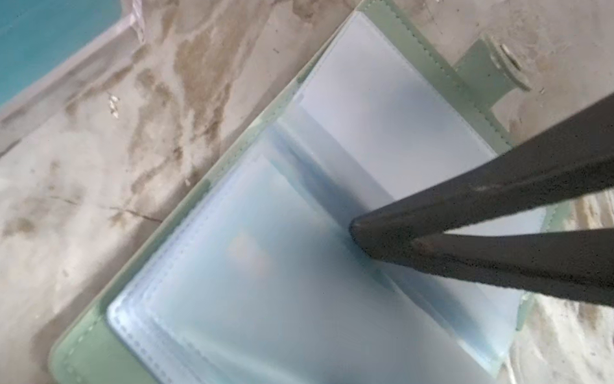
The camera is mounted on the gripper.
How much is the distance from point (420, 333) to point (157, 191)? Answer in centimeters. Tell me briefly.
Answer: Around 8.4 centimetres.
Tell me how far into the scene point (46, 26) sits, measured from the camera. Answer in centimeters. Answer in a sentence.
Answer: The depth is 8.7 centimetres.
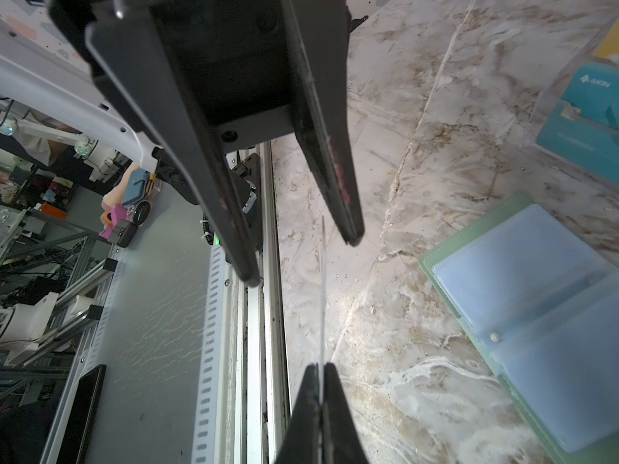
How much is the distance from point (188, 142) to point (465, 65)? Answer in centimeters. Tell me briefly.
Answer: Around 35.9 centimetres.
Tell me how far into the scene point (188, 142) sits, measured from the camera. Answer in centimeters. Answer in a sentence.
Answer: The depth is 7.8 centimetres.
